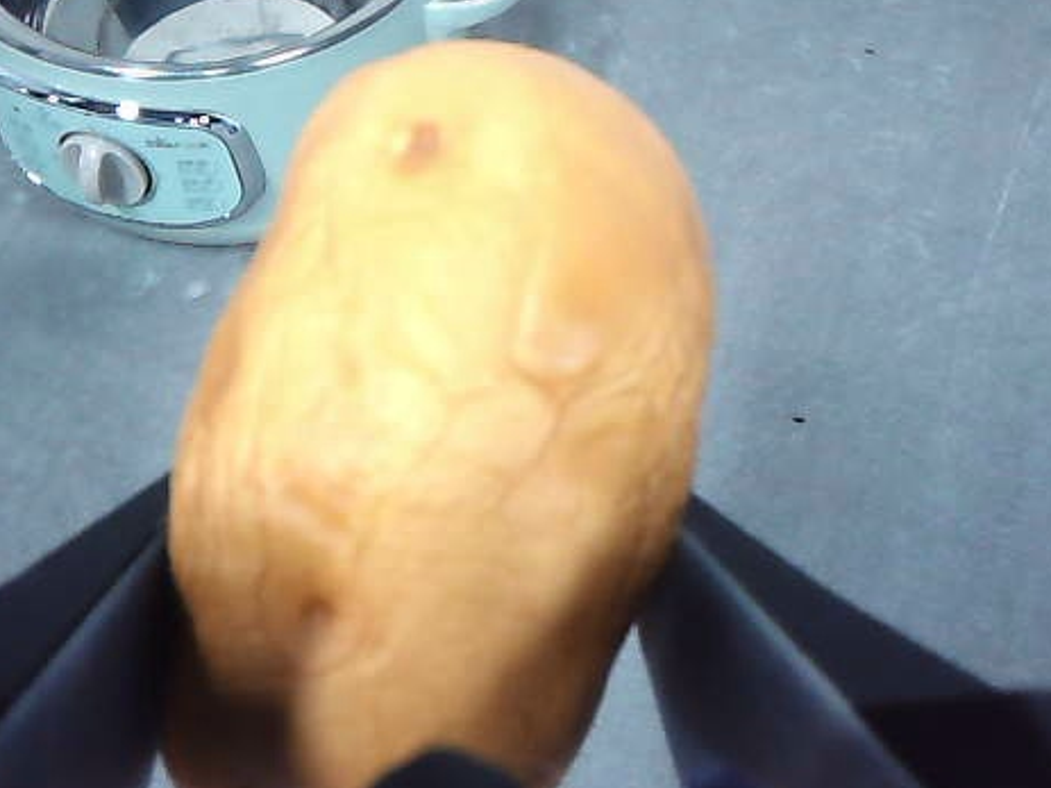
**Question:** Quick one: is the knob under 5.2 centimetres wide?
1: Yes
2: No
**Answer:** 1

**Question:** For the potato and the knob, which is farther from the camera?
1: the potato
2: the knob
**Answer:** 2

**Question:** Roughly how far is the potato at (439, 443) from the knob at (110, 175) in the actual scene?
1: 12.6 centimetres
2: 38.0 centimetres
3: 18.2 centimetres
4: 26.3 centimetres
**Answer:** 2

